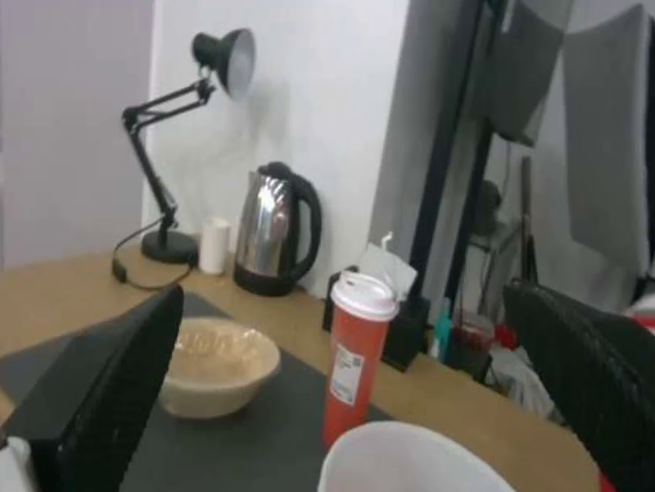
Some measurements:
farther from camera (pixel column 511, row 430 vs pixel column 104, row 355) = pixel column 511, row 430
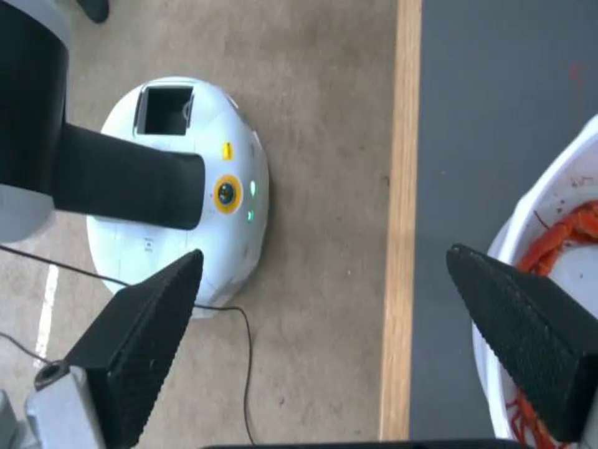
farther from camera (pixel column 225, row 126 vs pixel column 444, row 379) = pixel column 225, row 126
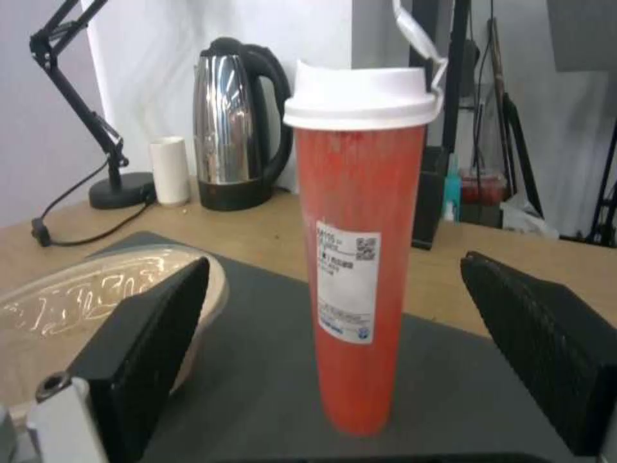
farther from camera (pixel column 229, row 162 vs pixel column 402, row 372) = pixel column 229, row 162
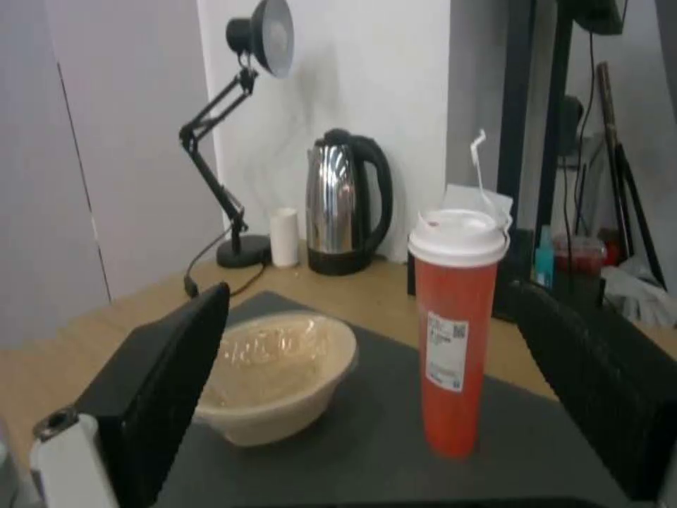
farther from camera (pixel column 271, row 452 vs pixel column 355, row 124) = pixel column 355, row 124
